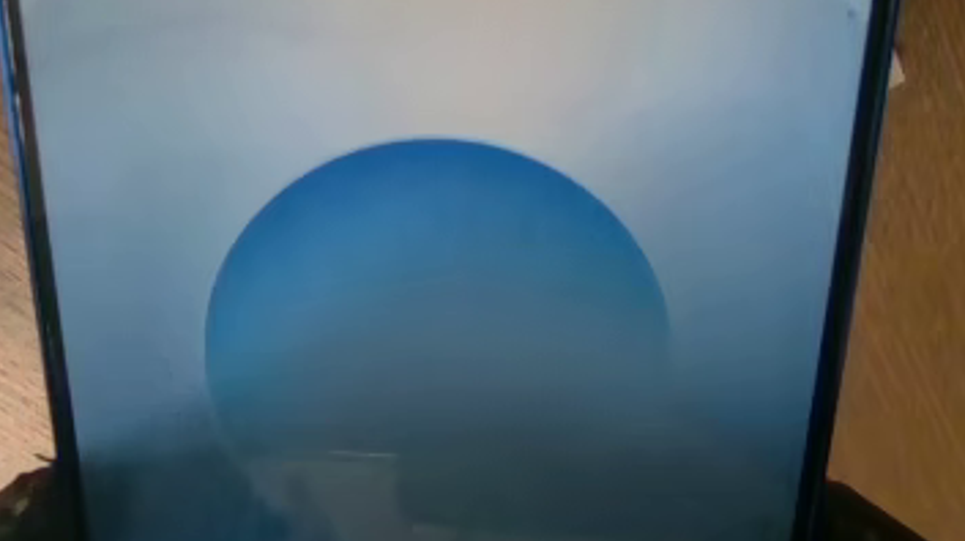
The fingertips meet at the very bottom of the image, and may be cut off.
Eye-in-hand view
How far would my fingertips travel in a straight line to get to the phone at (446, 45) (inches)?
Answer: Approx. 2.1 inches
